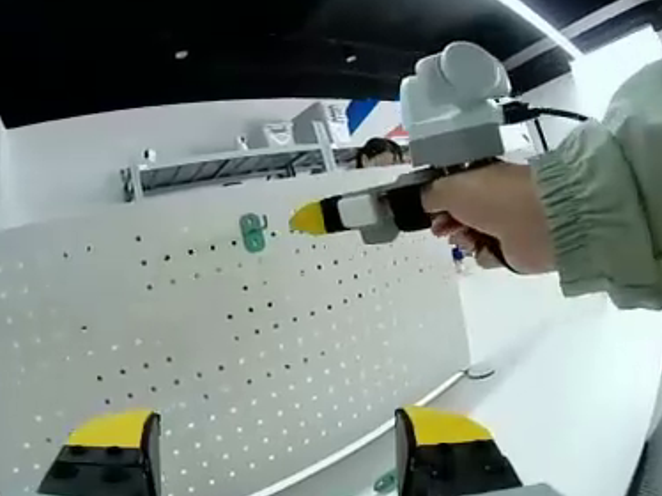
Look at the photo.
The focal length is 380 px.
Give me the direct distance from the surface at [50, 328] to the surface at [172, 280].
A. 8 cm
B. 14 cm

B. 14 cm

how far apart the surface at [87, 374] and the surface at [222, 124]
A. 309 cm
B. 188 cm

A. 309 cm

The surface at [452, 7] and the surface at [126, 410]: distance?
A. 656 cm
B. 405 cm
C. 1063 cm
D. 1724 cm

B. 405 cm

Of the surface at [452, 7] and the surface at [172, 280], which sits deeper in the scene?
A. the surface at [172, 280]
B. the surface at [452, 7]

B. the surface at [452, 7]

How much distance separates the camera from the surface at [222, 124]?
A. 148 cm
B. 305 cm
C. 72 cm

B. 305 cm

At what distance from the camera does the surface at [62, 126] appear?
A. 126 cm
B. 228 cm
C. 70 cm
D. 413 cm

B. 228 cm

Checking: how far is the surface at [50, 328] from my camera right now?
A. 28 cm
B. 15 cm

A. 28 cm

